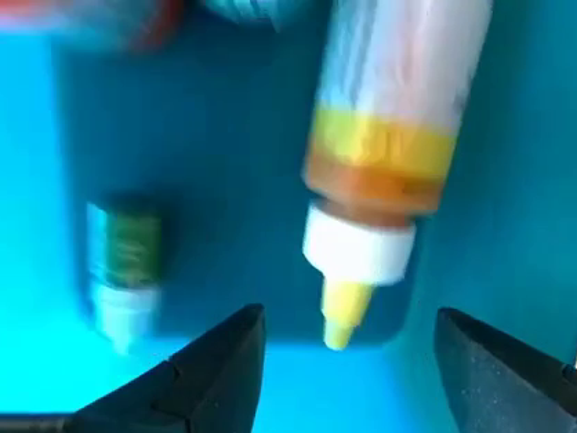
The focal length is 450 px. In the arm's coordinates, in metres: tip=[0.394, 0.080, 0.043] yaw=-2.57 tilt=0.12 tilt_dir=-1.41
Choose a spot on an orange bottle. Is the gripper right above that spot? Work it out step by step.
Orange bottle: pixel (396, 131)
Where the gripper would land: (358, 323)
Error right in the image ≈ 0.005 m
Error up in the image ≈ 0.047 m
Image right, in the arm's axes = (cos(yaw), sin(yaw)) = (cos(-2.57), sin(-2.57)) = (-0.841, -0.541)
Image up, in the arm's axes = (-sin(yaw), cos(yaw)) = (0.541, -0.841)
Move = error right * image right + error up * image up = 0.005 * (-0.841, -0.541) + 0.047 * (0.541, -0.841) = (0.021, -0.042) m
New position = tip + move = (0.394, 0.080) + (0.021, -0.042) = (0.415, 0.038) m
Distance to move = sqrt(0.021^2 + (-0.042)^2) = 0.047 m
Lined up (within 0.02 m)? 0.047 >= 0.02, so no
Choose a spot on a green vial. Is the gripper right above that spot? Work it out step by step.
Green vial: pixel (126, 264)
Where the gripper would land: (358, 323)
Error right in the image ≈ -0.060 m
Error up in the image ≈ 0.014 m
Image right, in the arm's axes = (cos(yaw), sin(yaw)) = (cos(-2.57), sin(-2.57)) = (-0.841, -0.541)
Image up, in the arm's axes = (-sin(yaw), cos(yaw)) = (0.541, -0.841)
Move = error right * image right + error up * image up = -0.060 * (-0.841, -0.541) + 0.014 * (0.541, -0.841) = (0.058, 0.021) m
New position = tip + move = (0.394, 0.080) + (0.058, 0.021) = (0.452, 0.101) m
Distance to move = sqrt(0.058^2 + 0.021^2) = 0.062 m
Lined up (within 0.02 m)? 0.062 >= 0.02, so no
